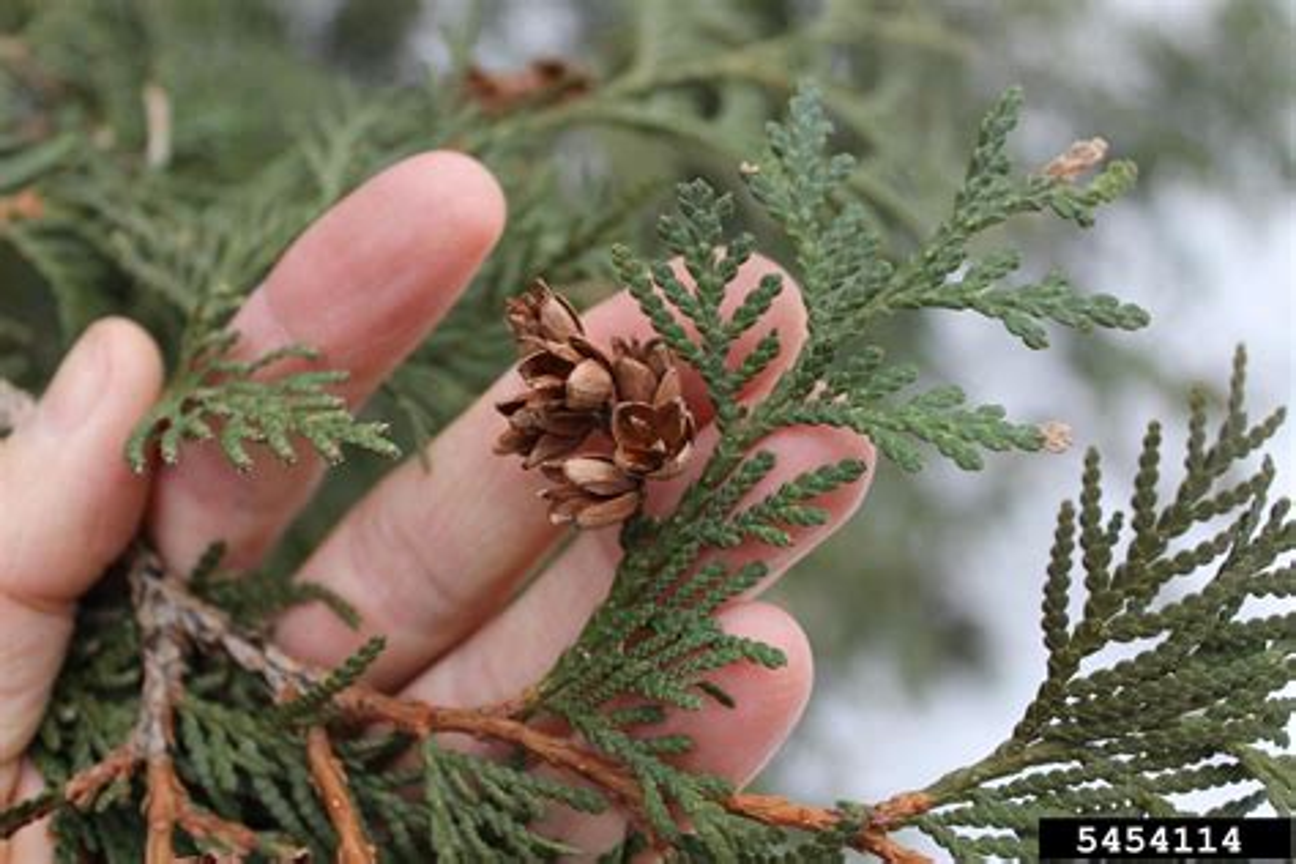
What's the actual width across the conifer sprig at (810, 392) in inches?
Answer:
2.1 in
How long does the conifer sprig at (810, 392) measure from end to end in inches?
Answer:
3.9 in
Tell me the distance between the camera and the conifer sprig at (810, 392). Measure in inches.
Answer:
11.4 in
